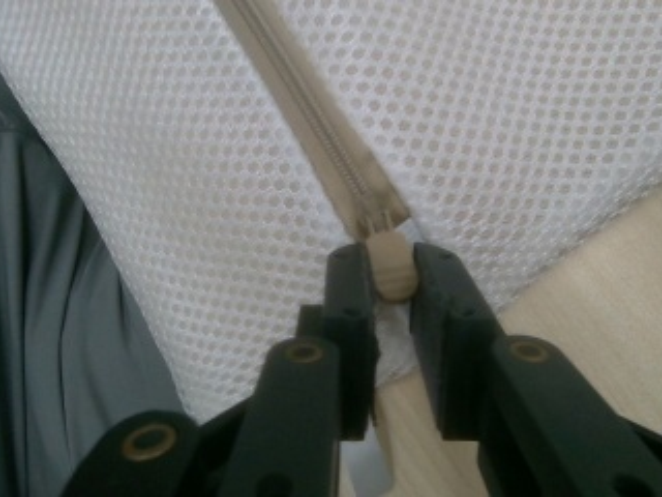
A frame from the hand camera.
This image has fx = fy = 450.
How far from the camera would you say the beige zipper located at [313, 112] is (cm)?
11.5 cm

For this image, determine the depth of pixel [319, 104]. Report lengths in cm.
11.5 cm

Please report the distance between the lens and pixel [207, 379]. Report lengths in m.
0.121 m

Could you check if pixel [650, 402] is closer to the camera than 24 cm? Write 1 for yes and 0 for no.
1

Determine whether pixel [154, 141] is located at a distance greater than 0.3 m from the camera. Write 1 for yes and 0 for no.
0

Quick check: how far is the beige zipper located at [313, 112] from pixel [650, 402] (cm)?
11.8 cm

